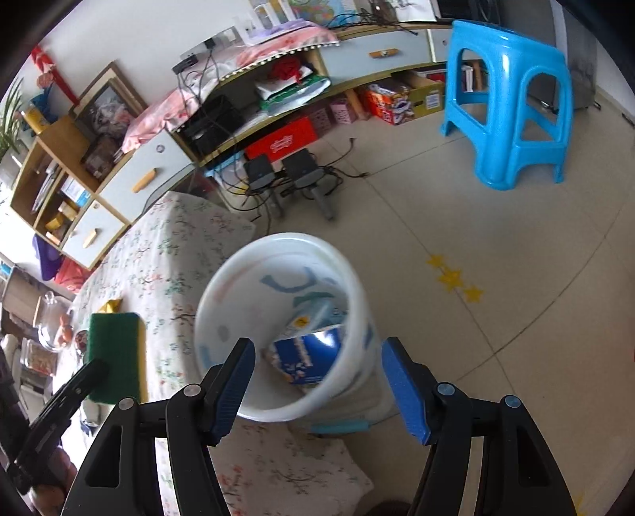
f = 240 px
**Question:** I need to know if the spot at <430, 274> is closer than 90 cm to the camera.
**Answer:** Yes

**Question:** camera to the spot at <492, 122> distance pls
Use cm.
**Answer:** About 40.9 cm

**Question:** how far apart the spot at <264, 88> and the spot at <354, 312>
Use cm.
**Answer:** About 86.0 cm

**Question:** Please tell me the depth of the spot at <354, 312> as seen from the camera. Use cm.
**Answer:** About 19.1 cm

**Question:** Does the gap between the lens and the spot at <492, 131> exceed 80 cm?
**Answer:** No

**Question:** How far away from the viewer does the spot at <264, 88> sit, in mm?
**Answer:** About 647 mm

